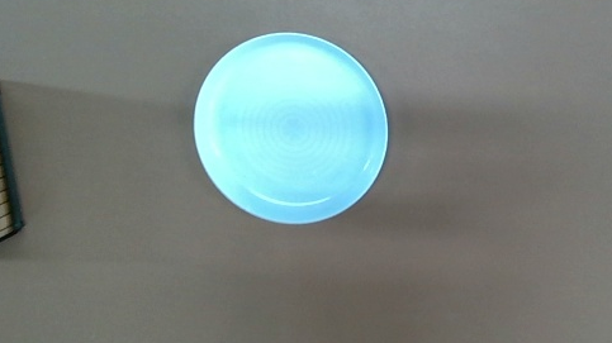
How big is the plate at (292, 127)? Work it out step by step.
Real span ≈ 18.7 cm
Edges: (194, 128), (387, 128)
Apparent span = 387 − 194 = 193 px
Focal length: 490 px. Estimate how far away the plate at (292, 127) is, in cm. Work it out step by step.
Depth = focal length × real span / apparent span = 490 × 18.7 / 193 = 47.5 cm
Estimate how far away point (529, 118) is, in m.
0.49
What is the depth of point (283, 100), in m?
0.48
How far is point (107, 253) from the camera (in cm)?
52.5
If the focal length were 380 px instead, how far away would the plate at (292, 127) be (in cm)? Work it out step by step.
Depth = focal length × real span / apparent span = 380 × 18.7 / 193 = 36.8 cm
